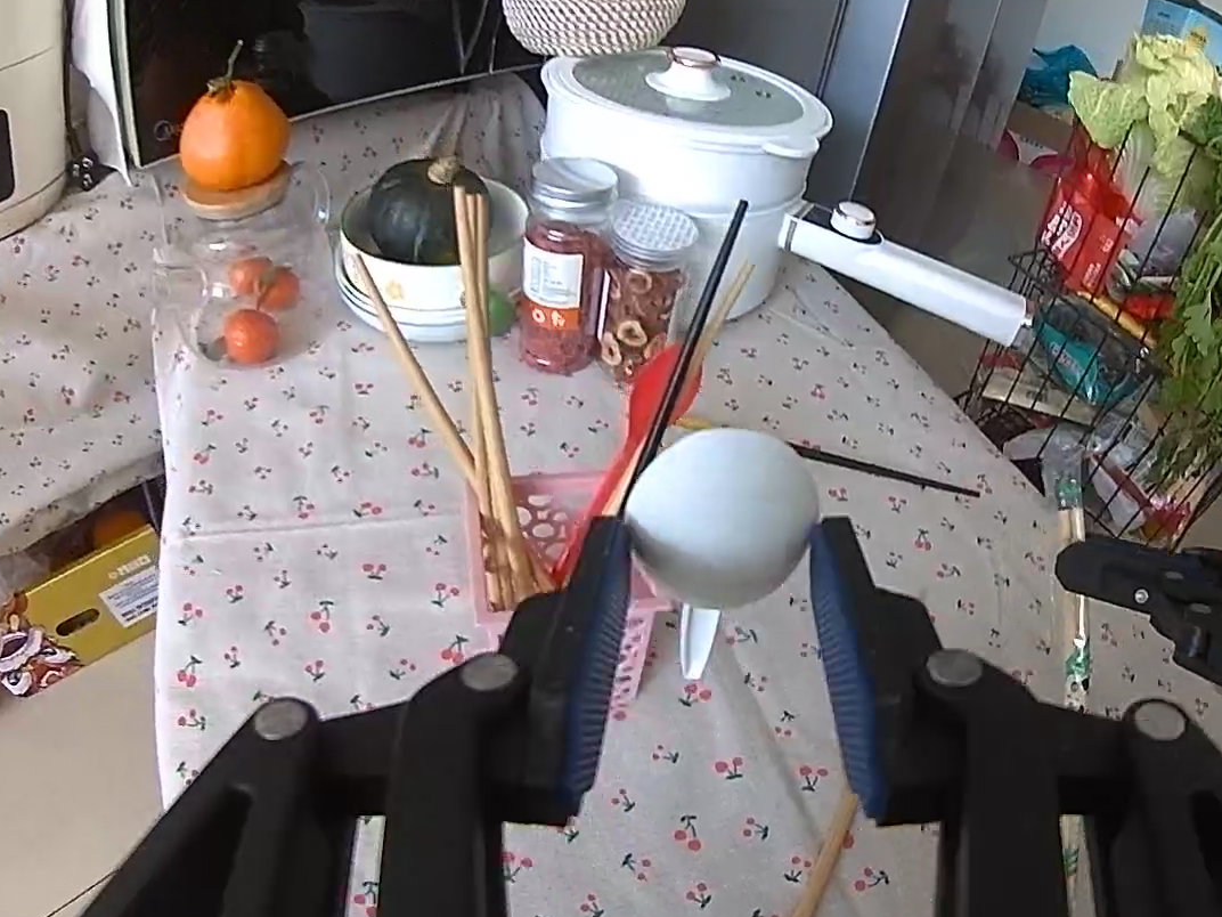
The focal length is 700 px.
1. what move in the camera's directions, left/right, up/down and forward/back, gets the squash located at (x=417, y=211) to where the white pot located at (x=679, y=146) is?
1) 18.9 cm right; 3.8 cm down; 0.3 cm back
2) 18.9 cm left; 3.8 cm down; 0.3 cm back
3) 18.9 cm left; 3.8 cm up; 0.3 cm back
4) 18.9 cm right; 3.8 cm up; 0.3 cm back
4
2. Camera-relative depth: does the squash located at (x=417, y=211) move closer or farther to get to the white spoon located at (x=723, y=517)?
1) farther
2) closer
2
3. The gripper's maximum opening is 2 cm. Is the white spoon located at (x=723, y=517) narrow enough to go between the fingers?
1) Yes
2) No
2
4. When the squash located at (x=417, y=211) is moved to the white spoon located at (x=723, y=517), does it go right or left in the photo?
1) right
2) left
1
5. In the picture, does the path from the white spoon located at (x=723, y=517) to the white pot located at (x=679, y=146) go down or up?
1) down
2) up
2
